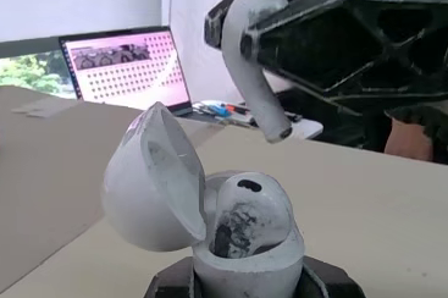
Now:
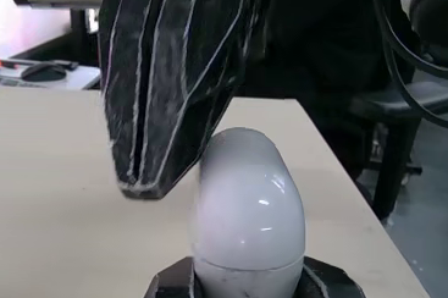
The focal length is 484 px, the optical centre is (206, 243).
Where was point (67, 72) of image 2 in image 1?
[292, 123]
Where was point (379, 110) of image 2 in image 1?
out of view
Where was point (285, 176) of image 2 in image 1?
moved
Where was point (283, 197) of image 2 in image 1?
moved
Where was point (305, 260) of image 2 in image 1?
on the gripper
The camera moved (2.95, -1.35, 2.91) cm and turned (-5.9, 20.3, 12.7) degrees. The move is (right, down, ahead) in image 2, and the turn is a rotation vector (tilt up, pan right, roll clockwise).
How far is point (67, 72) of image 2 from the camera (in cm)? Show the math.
In image 1: (292, 123)
Lens distortion: small
Corrected for the turn = (292, 123) rotated by (5.9, -20.3, -12.7) degrees = (84, 70)
Disparity in x = 84 - 67 = 17 px
Pixels from centre = 84 - 206 = -122 px
Depth = (focal length × move right - pixels from centre × move ahead) / disparity = (484 × 2.95 - (-122) × 2.91) / 17 = (1427.8 - (-355.02)) / 17 = 1782.82 / 17 = 104.9 cm
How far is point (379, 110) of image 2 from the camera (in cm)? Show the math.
In image 1: out of view, so can't triangulate
Depth ≈ 79.5 cm
